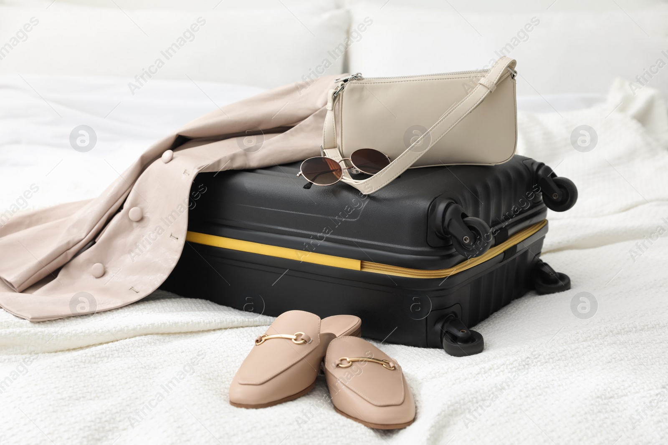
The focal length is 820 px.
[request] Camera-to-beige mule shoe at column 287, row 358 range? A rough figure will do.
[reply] 952 millimeters
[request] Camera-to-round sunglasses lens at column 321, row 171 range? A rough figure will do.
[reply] 1076 millimeters
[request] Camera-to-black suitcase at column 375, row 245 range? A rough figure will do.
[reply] 1056 millimeters
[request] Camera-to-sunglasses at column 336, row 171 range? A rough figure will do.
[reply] 1073 millimeters
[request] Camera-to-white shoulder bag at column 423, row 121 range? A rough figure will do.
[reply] 1097 millimeters
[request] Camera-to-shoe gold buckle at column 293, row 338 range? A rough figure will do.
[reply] 972 millimeters
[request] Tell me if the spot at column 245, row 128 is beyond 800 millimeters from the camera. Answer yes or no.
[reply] Yes
